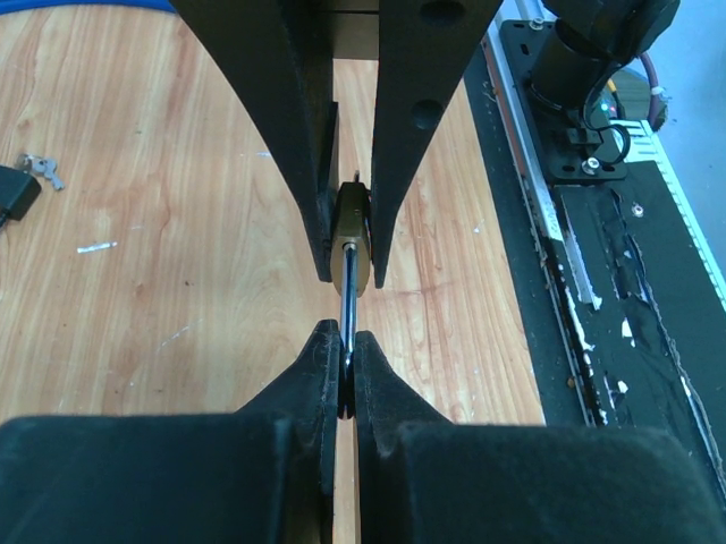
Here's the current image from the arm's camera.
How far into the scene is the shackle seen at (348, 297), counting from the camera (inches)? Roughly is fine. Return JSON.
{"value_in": 6}
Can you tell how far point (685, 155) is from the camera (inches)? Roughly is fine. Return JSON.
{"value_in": 17}
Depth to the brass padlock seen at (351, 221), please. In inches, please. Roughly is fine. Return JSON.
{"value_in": 6}
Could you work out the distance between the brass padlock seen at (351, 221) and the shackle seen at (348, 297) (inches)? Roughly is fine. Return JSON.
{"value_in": 1}
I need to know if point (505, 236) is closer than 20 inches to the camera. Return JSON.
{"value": true}
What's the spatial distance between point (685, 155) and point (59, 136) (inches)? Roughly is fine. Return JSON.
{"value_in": 21}
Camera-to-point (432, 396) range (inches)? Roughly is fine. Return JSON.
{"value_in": 12}
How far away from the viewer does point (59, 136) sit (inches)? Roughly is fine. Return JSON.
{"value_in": 15}
